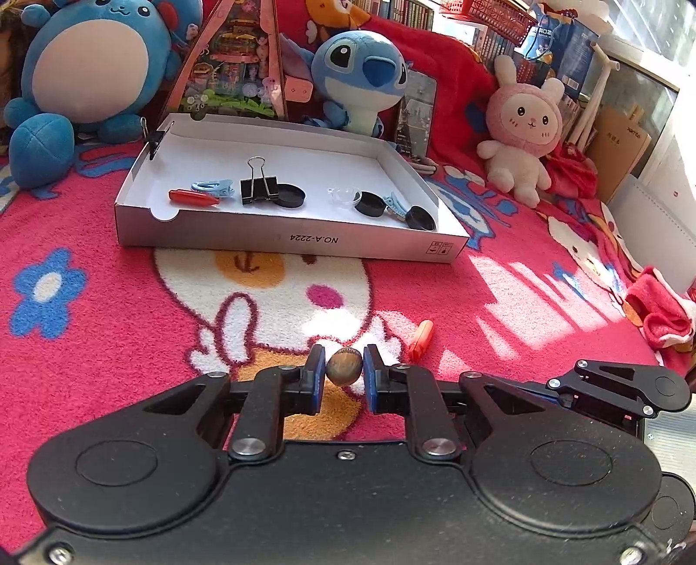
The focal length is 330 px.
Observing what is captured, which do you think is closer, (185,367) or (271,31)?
(185,367)

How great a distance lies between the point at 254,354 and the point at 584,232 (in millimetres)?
682

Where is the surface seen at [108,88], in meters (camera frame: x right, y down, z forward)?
(-0.265, -0.208, 0.244)

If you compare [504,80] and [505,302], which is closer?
[505,302]

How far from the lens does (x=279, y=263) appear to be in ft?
0.781

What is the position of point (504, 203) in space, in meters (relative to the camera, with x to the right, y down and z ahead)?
(0.282, -0.125, 0.519)

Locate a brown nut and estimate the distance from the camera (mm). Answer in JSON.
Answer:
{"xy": [345, 366], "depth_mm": 140}

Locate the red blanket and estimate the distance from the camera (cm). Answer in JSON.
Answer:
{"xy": [109, 330], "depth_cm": 15.0}

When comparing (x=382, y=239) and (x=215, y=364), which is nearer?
(x=215, y=364)

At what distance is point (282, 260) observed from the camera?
24.2cm

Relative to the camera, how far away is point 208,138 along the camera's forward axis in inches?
14.18

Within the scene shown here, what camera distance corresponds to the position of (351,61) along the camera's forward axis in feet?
1.190

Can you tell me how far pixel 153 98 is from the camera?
0.328 meters

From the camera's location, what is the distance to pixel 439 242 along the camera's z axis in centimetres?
28.7

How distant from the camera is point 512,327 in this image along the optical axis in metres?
0.275

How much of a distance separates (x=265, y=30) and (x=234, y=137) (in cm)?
14.5

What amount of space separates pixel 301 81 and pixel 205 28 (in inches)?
6.24

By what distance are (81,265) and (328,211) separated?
0.739 feet

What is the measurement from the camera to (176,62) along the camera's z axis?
30.6 centimetres
